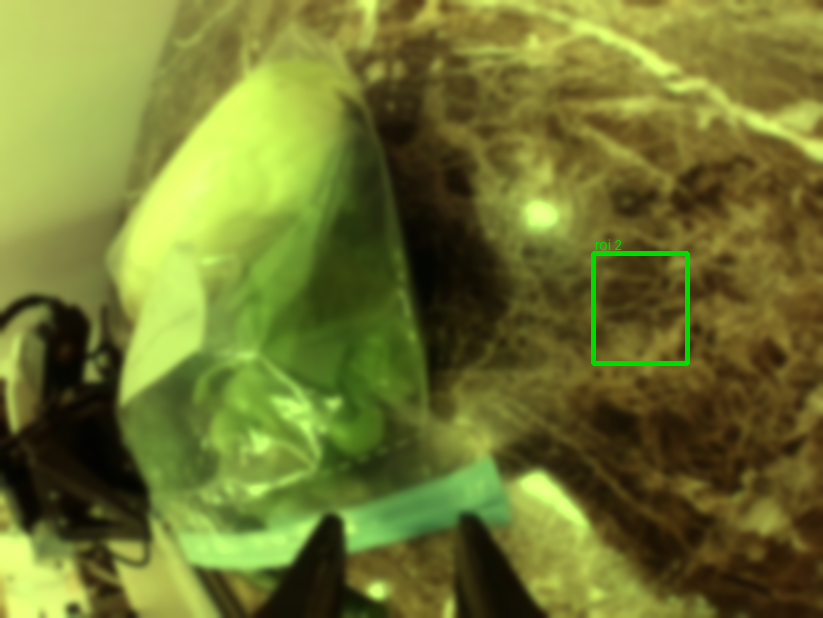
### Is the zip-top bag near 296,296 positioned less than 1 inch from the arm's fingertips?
No.

